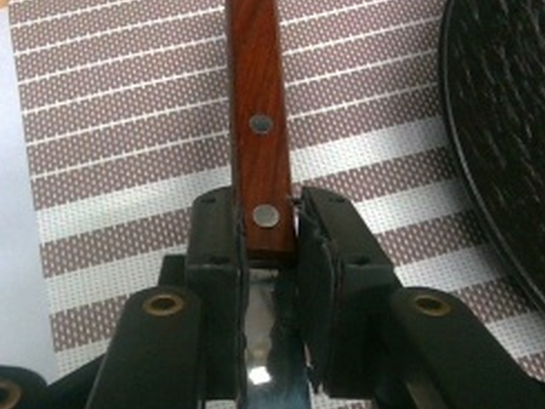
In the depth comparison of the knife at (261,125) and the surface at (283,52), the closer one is the knife at (261,125).
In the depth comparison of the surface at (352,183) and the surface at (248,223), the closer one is the surface at (248,223).
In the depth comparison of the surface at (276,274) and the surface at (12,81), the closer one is the surface at (276,274).
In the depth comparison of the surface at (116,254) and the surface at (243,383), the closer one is the surface at (243,383).
